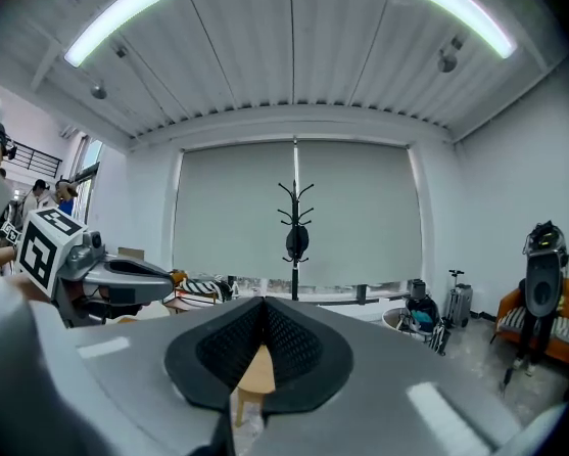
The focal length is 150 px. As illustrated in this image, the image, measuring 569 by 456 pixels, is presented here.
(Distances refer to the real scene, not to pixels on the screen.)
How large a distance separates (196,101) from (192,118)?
1.086 feet

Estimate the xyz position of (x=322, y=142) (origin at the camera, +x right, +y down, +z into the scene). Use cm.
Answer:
(51.8, -112.0, 187.3)

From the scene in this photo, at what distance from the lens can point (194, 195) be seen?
6.131 feet

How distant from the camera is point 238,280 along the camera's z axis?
1.963 meters

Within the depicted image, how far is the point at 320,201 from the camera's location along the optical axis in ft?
5.972

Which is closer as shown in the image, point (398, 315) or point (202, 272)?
point (398, 315)

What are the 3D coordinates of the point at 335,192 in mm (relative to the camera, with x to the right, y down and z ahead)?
(625, -424, 1824)

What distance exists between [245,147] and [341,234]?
167.1cm

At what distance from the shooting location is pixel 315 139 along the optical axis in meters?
1.865

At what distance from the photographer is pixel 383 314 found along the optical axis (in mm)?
1312

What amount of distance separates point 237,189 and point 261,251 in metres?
0.825

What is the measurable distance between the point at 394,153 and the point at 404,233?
3.633 feet

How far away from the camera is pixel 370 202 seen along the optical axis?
180.3cm

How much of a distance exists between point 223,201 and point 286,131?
3.975 ft

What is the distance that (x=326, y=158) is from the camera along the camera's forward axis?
6.094 ft

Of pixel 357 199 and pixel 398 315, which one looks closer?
pixel 398 315

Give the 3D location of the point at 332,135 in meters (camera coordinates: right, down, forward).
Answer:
(0.638, -1.177, 1.780)

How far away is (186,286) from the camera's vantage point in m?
1.267

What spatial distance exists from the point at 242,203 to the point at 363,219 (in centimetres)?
148.3

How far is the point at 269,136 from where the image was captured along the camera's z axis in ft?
5.943

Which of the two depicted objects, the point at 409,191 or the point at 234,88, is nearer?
the point at 234,88
